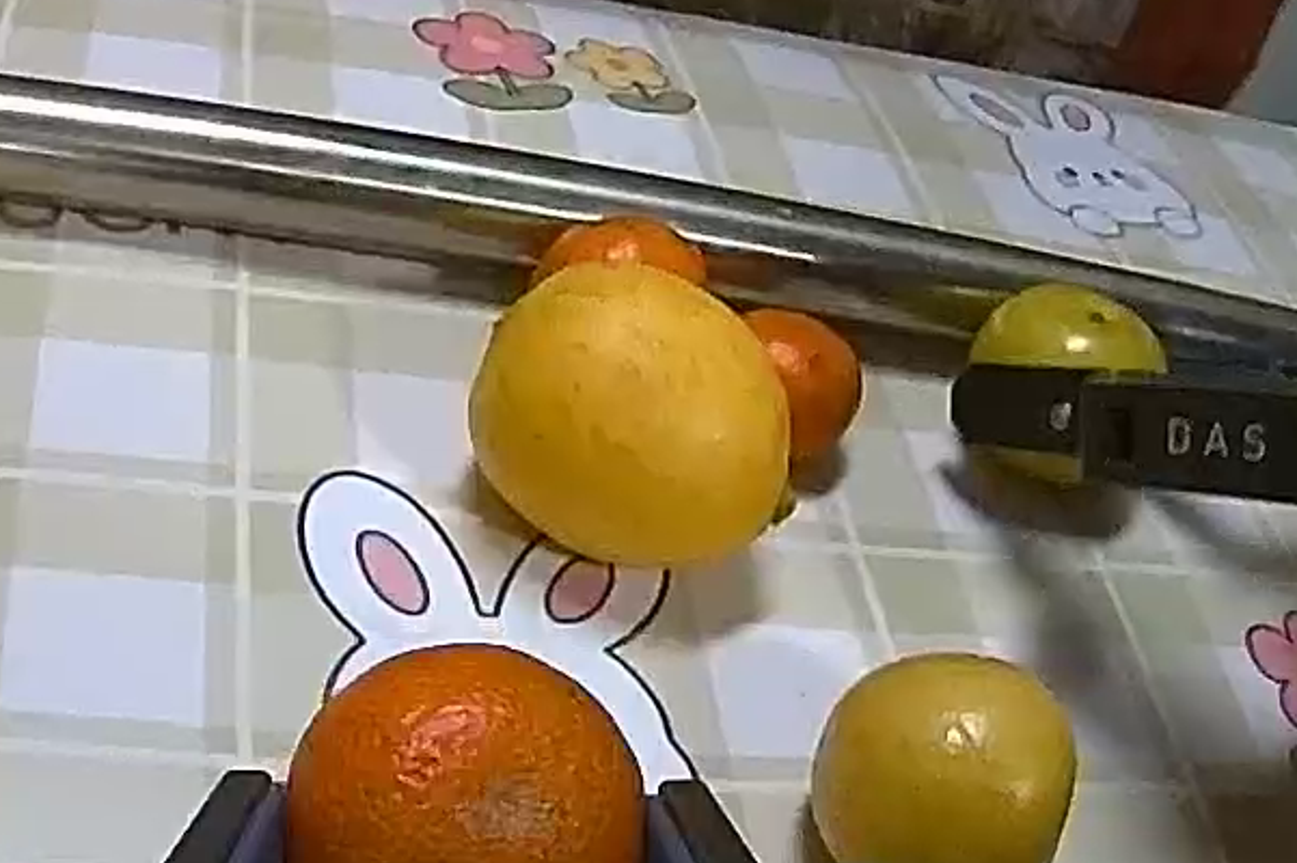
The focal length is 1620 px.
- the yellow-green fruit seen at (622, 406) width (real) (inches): 2.3
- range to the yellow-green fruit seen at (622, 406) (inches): 11.4
